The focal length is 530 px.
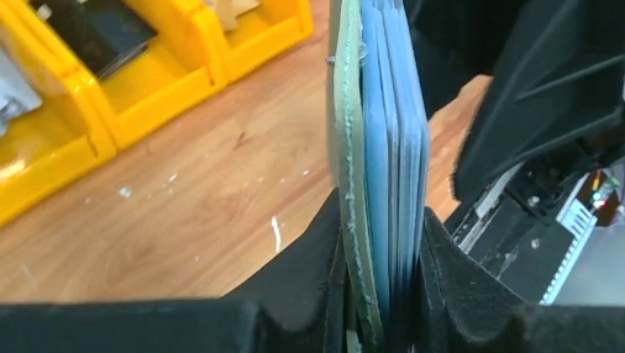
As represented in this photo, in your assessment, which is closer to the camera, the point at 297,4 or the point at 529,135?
the point at 529,135

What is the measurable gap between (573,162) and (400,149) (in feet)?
1.927

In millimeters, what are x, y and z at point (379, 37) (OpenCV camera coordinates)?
(14, -29, 108)

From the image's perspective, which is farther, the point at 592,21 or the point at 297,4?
the point at 297,4

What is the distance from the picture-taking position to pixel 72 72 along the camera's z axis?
0.436m

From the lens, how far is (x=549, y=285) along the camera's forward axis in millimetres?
564

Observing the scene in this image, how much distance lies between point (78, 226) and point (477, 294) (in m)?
0.443

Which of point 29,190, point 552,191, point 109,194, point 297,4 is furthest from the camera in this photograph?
point 552,191

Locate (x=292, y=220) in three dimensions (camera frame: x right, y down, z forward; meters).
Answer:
(-0.017, 0.041, 0.520)

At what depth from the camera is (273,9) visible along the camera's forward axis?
589mm

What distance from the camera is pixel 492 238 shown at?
1.876ft

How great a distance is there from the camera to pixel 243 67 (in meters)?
0.536

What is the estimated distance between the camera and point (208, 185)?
513mm

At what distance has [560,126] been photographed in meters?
0.179

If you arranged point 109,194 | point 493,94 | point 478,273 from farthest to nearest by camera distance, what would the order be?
point 109,194
point 493,94
point 478,273

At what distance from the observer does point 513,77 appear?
154 mm

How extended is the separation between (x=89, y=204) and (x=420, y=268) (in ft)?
1.419

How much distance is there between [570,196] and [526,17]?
0.541 m

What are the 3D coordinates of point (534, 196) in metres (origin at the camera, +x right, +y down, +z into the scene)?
(0.262, 0.025, 0.603)

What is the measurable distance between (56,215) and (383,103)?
43.2 centimetres

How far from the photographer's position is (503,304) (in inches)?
3.03

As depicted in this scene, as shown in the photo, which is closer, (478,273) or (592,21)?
(478,273)

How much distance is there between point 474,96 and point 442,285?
1.991 feet
